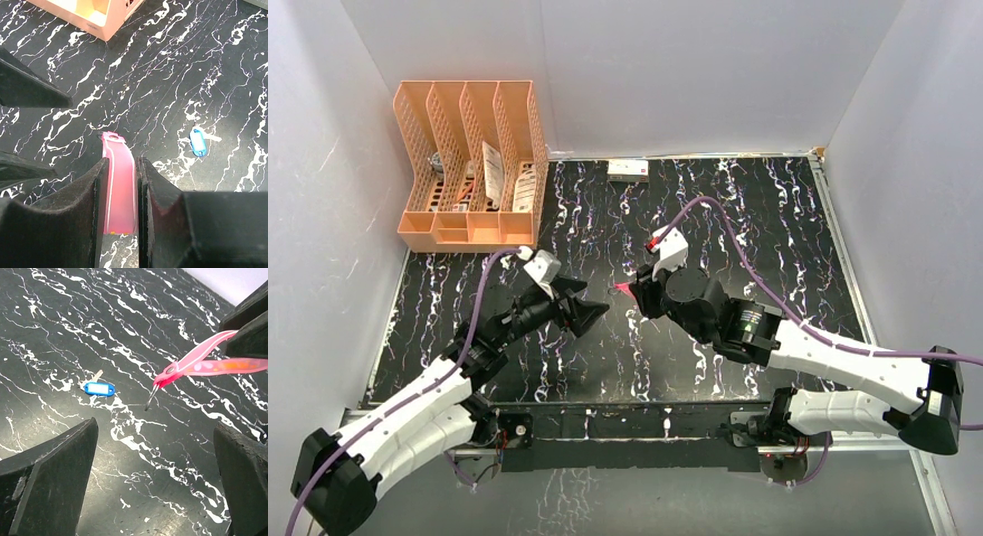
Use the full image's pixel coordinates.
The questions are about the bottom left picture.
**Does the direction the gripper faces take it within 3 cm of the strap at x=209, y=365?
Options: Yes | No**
No

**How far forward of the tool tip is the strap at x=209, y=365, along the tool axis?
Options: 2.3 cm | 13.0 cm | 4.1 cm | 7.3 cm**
4.1 cm

